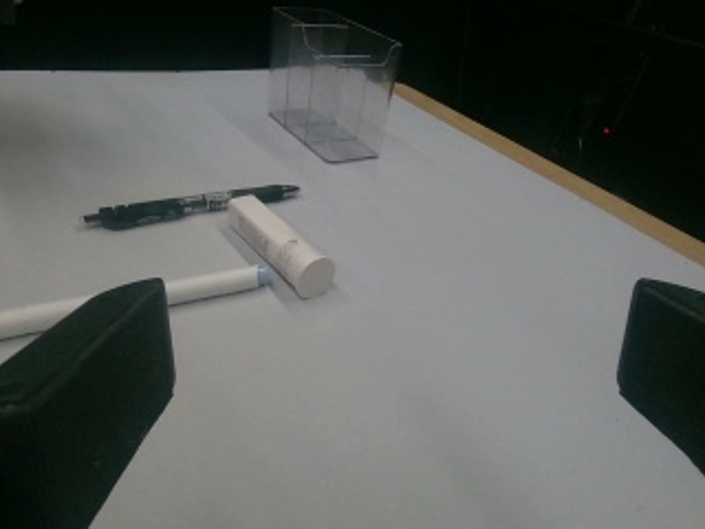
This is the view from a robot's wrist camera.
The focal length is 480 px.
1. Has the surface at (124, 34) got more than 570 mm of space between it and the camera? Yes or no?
Yes.
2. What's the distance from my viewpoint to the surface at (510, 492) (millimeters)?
Looks like 197 mm.
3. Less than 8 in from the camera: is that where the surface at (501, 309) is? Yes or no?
No.
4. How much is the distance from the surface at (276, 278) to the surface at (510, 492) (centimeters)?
Roughly 16.4 cm in a straight line.
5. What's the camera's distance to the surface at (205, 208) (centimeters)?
It's 32.7 cm away.
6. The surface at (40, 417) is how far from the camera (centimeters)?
Its depth is about 5.3 cm.
